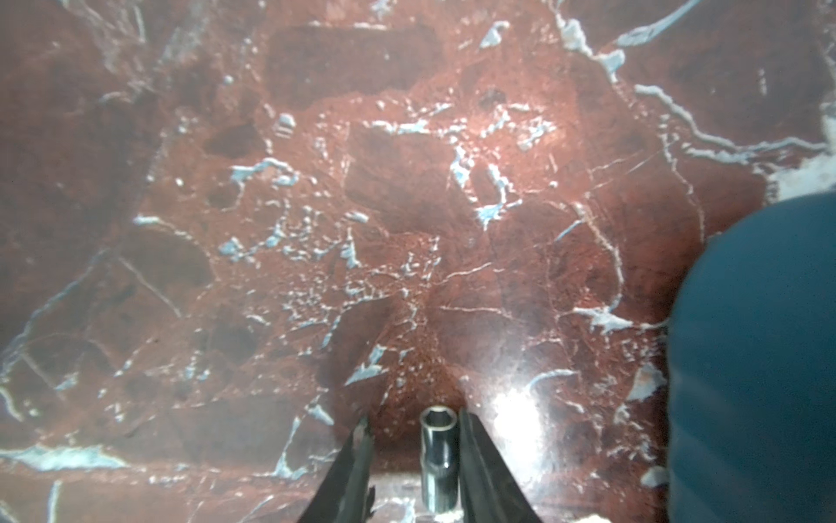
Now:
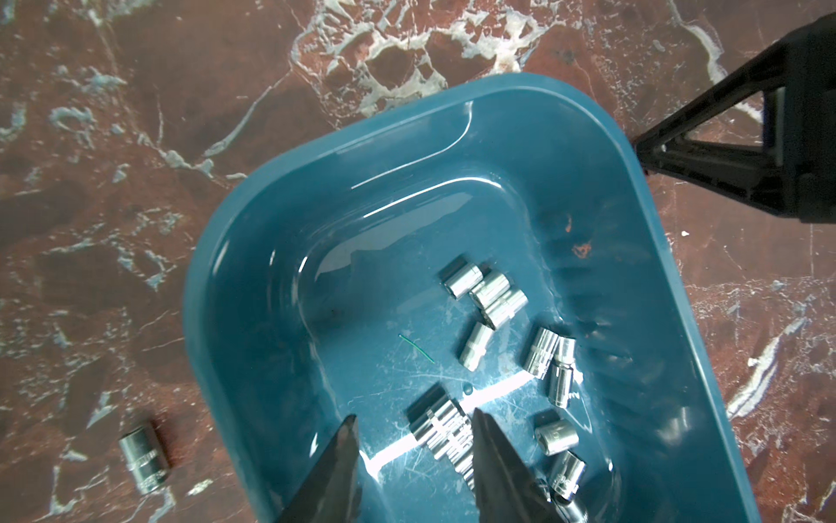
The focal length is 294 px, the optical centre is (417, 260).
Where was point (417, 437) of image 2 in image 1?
out of view
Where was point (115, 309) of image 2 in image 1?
[426, 236]
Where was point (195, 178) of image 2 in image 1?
[590, 76]
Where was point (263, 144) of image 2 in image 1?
[705, 51]
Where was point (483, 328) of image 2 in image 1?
out of view
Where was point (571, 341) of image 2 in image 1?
out of view
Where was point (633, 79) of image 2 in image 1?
out of view
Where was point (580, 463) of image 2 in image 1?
out of view
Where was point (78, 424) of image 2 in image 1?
[336, 375]
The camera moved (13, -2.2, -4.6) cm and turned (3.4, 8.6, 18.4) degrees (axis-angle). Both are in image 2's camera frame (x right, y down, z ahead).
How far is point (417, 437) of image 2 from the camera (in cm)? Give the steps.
Match in image 1: out of view, so can't triangulate
Depth by eye ≈ 15.3 cm
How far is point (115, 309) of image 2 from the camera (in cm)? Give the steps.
Match in image 1: (426, 236)
Lens distortion: small
Without the rotation = (426, 236) rotated by (-3.4, -8.6, -18.4) degrees = (377, 259)
Shift in x = 377 - 115 = 262 px
Pixels from centre = 377 - 417 = -40 px
Depth = (focal length · move right - pixels from centre · move ahead) / shift = (294 · 13 - (-40) · (-4.6)) / 262 = (3822 - 184) / 262 = 3638 / 262 = 13.9 cm
